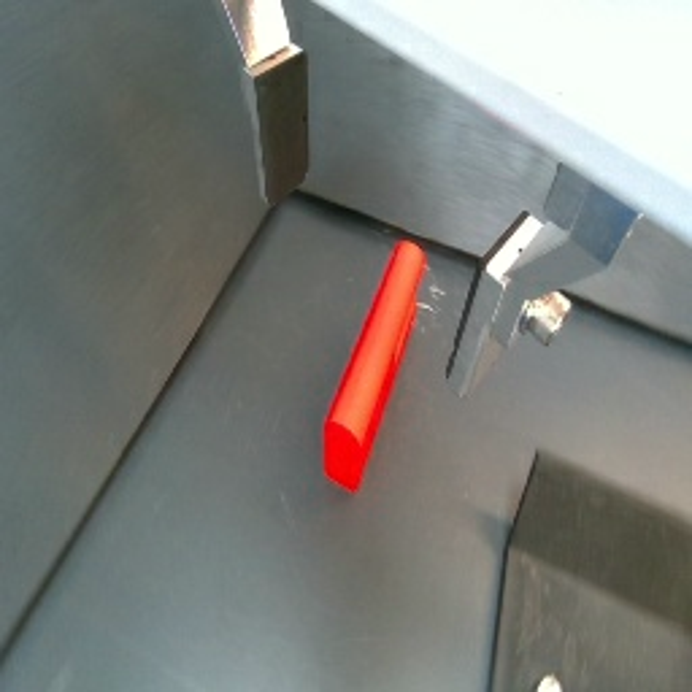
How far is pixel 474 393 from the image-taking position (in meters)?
0.27

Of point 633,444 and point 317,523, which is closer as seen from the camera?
point 317,523

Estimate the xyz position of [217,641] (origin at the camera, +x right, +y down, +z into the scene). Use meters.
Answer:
(-0.057, 0.104, 0.199)

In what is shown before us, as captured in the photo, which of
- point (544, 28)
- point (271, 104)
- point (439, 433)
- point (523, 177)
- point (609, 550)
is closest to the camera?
point (544, 28)

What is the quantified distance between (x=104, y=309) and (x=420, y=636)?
20.9cm

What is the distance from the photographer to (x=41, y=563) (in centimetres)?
20.1

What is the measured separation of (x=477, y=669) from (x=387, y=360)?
0.12 m

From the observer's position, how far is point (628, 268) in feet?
0.93

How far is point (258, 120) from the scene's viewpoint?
15.0 centimetres

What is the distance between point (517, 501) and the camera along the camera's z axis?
0.769ft

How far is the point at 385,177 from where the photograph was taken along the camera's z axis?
0.32 m

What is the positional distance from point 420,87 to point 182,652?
30.3 centimetres

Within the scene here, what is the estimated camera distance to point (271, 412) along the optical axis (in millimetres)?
255

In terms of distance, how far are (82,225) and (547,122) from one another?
237 mm

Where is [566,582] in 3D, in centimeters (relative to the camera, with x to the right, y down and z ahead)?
(11.4, 8.7, 20.9)

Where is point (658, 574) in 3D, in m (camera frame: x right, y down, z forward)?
(0.152, 0.080, 0.199)

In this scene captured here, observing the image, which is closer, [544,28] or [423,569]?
[544,28]

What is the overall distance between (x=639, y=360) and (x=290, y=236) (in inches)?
9.93

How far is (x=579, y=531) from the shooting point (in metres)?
0.21

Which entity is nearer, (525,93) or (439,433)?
(525,93)

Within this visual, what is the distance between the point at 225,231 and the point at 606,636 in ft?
0.92

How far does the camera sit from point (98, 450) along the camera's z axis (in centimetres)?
22.3

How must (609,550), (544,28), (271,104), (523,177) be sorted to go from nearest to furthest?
(544,28) < (271,104) < (609,550) < (523,177)
